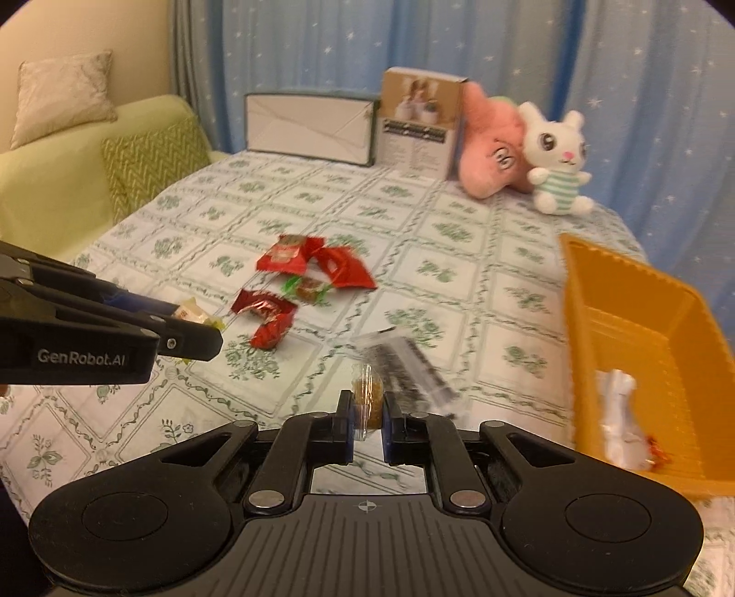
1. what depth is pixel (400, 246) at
roughly 37.5 cm
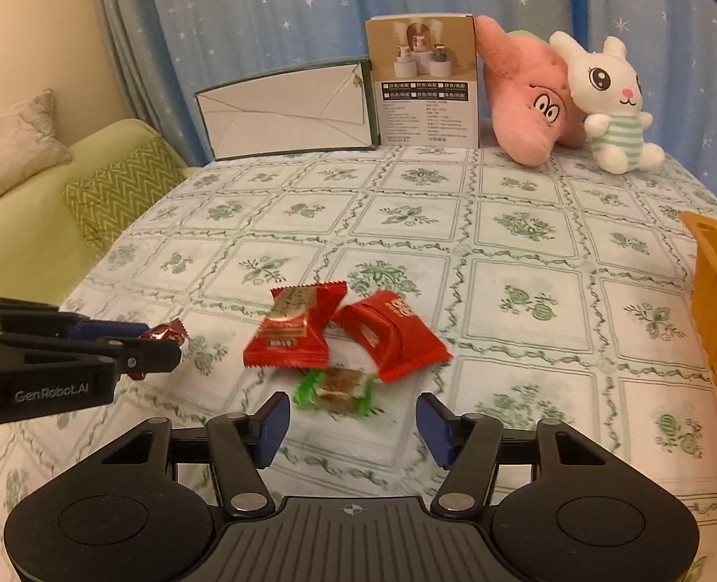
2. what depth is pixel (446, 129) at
roughly 41.3 cm
